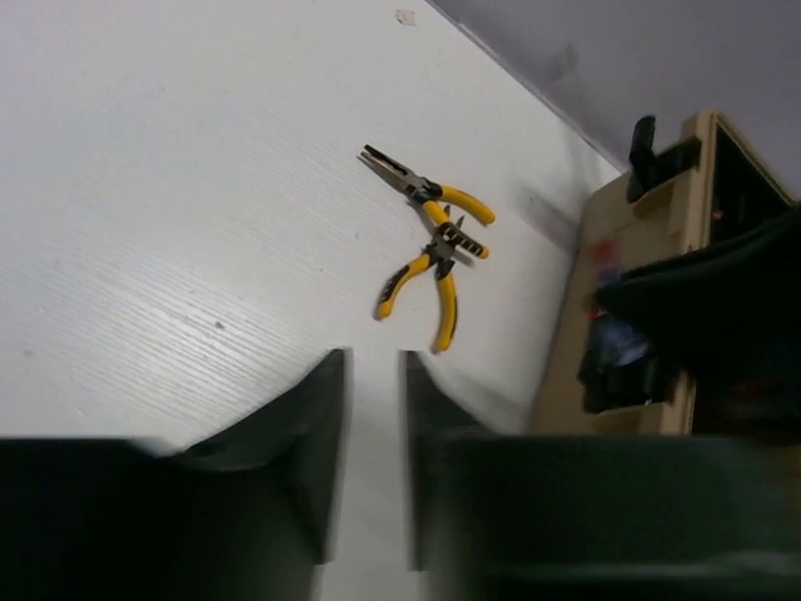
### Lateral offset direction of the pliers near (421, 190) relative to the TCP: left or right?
right

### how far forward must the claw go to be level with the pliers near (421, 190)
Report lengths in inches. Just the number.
12.7

